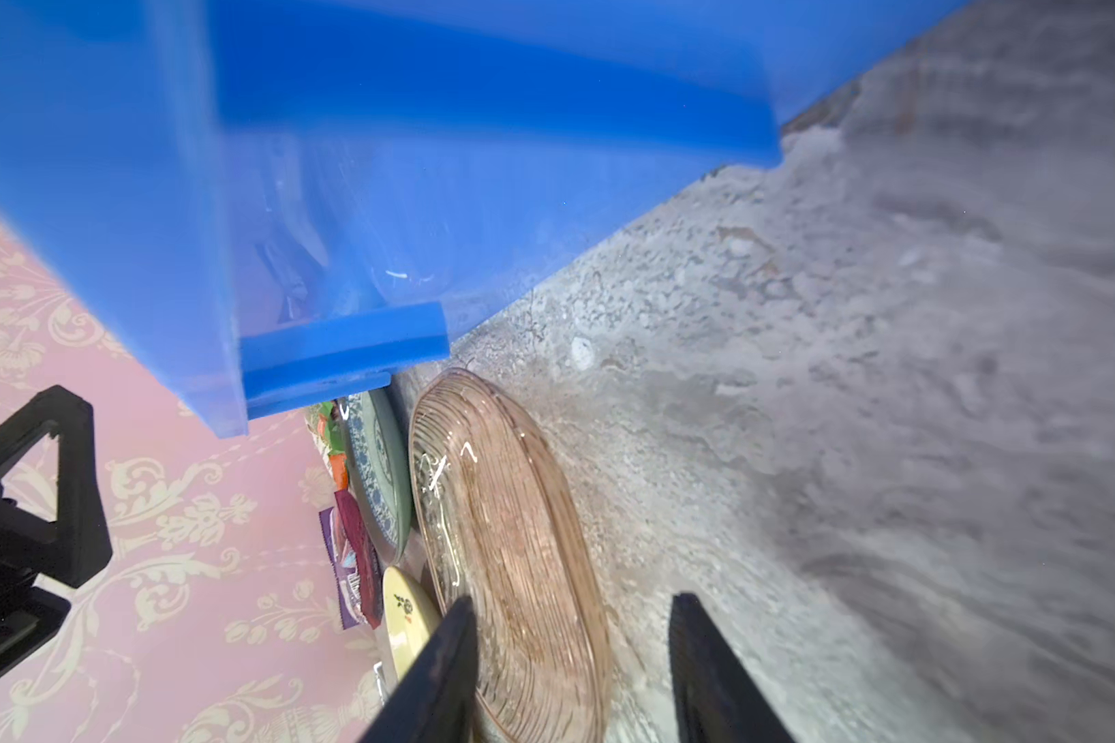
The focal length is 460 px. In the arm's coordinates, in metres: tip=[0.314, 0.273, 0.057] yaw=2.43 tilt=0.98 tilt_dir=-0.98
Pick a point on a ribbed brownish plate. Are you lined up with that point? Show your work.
Ribbed brownish plate: at (497, 512)
Spot straight below the gripper: (699, 544)
Gap right in the picture ≈ -0.110 m
Gap up in the picture ≈ -0.045 m (as if seen from straight overhead; perspective puts the point's pixel above the landing spot)
Picture right, in the arm's axes = (cos(yaw), sin(yaw)) = (cos(2.43), sin(2.43)) = (-0.757, 0.653)
Picture up, in the arm's axes = (-sin(yaw), cos(yaw)) = (-0.653, -0.757)
Move = gap right × picture right + gap up × picture up = -0.110 × (-0.757, 0.653) + (-0.045) × (-0.653, -0.757) = (0.113, -0.038) m
Goal = tip + move = (0.314, 0.273) + (0.113, -0.038) = (0.427, 0.235) m
Distance to move = √(0.113² + (-0.038)²) = 0.119 m
Lined up (within 0.02 m)? 0.119 ≥ 0.02, so no
